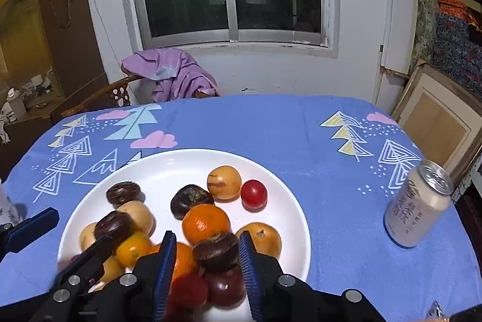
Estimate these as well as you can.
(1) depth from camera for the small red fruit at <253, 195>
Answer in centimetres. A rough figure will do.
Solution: 24 centimetres
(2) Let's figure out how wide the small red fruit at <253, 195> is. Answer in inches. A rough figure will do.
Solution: 1 inch
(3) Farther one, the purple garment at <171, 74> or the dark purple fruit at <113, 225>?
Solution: the purple garment
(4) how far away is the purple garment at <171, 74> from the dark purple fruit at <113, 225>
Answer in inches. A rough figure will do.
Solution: 35 inches
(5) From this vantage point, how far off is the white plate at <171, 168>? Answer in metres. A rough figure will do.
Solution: 0.30 metres
